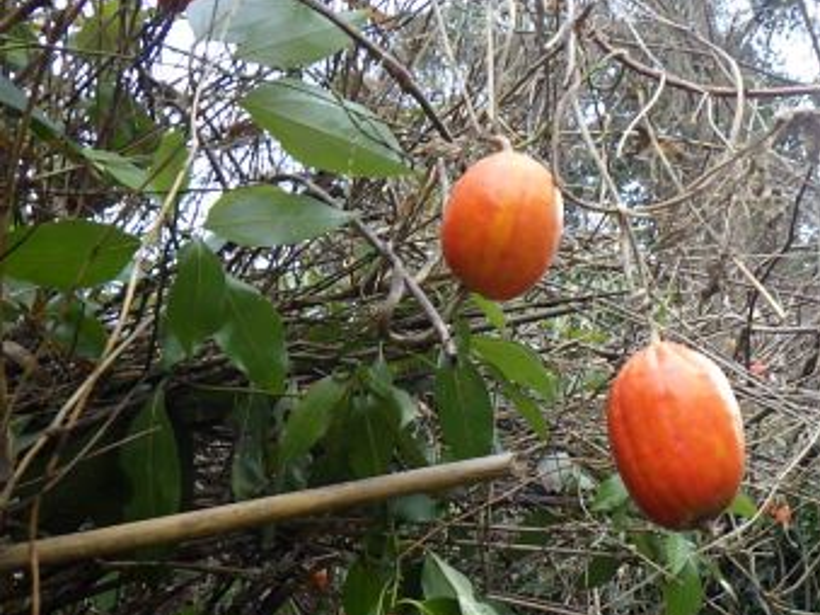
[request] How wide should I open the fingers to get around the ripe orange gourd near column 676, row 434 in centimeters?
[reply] 5.2cm
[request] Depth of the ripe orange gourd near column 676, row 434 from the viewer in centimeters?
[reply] 62.7cm
